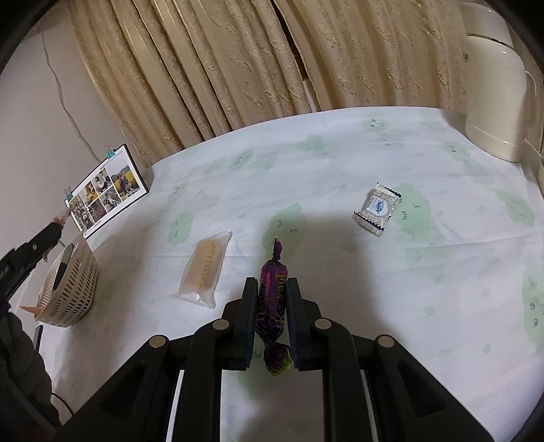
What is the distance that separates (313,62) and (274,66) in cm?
14.5

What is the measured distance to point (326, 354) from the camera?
63mm

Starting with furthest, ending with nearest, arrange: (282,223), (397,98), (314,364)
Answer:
(397,98) → (282,223) → (314,364)

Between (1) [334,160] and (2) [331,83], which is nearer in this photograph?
(1) [334,160]

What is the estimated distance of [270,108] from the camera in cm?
74.2

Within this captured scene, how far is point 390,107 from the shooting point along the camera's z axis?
283 mm

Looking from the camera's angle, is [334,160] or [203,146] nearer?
[334,160]

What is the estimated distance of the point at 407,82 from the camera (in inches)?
19.77

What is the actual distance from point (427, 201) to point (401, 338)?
0.436 feet

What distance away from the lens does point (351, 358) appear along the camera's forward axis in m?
0.06

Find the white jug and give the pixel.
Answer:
[493, 95]

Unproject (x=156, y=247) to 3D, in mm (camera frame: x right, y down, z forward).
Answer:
(-158, 24, 257)

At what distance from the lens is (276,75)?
613mm

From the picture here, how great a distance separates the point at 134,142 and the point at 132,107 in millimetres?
226

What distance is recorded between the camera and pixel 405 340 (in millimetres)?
95

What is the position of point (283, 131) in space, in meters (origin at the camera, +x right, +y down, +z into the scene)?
(0.024, -0.183, 0.354)

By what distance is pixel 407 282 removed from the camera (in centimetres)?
12.0

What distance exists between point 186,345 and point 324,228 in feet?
0.48
